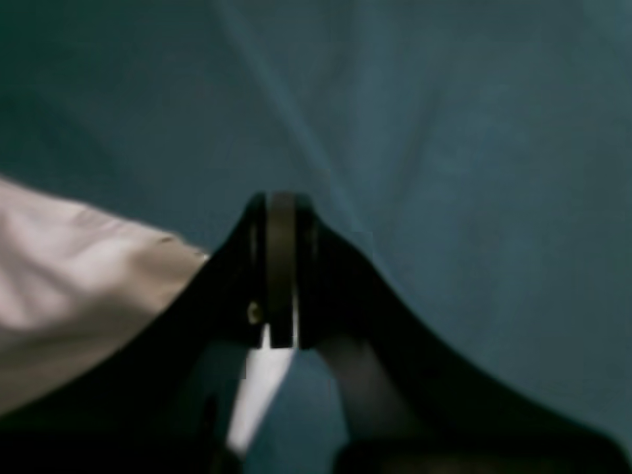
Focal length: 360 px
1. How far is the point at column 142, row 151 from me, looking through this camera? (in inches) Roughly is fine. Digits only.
8
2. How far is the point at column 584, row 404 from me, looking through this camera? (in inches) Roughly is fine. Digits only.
6
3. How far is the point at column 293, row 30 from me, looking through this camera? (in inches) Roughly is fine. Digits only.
8
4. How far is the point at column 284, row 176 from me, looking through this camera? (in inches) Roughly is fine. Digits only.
8
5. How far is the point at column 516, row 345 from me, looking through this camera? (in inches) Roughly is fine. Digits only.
6
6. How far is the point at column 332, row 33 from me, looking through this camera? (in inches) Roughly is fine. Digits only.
8
